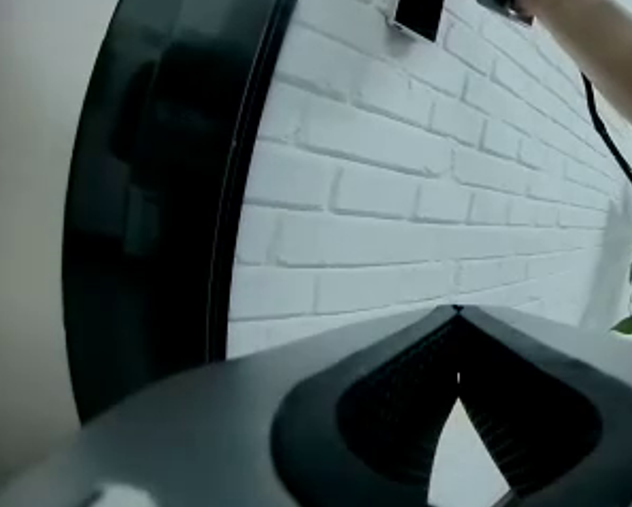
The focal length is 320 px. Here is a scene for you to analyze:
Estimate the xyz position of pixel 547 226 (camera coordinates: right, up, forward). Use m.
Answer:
(0.541, 0.036, 0.638)

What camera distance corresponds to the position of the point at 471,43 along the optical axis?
388 mm

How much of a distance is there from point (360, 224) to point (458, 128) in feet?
0.71

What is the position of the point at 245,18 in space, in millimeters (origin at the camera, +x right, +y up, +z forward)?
(-78, 195, 250)

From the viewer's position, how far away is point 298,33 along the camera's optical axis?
0.995ft

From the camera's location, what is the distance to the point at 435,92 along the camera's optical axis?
39.4 cm

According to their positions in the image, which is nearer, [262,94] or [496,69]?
[262,94]

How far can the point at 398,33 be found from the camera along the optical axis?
1.120ft

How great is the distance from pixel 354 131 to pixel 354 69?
0.07m

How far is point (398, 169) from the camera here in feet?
1.35

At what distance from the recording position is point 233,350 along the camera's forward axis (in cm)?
39.1

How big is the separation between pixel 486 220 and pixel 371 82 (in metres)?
0.33

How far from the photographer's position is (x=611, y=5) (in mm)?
149

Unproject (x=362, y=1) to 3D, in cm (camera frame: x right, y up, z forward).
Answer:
(3.1, 29.4, 31.1)

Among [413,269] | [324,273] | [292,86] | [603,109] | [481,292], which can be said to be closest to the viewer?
[292,86]

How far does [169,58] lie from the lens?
243 mm

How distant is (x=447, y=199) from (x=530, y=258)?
0.35m

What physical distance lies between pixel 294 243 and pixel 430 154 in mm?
226

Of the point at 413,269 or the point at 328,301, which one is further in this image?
the point at 413,269

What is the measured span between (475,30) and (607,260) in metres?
1.17

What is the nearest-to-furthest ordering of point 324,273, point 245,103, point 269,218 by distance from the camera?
1. point 245,103
2. point 269,218
3. point 324,273

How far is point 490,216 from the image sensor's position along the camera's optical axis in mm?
525

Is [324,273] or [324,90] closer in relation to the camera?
[324,90]
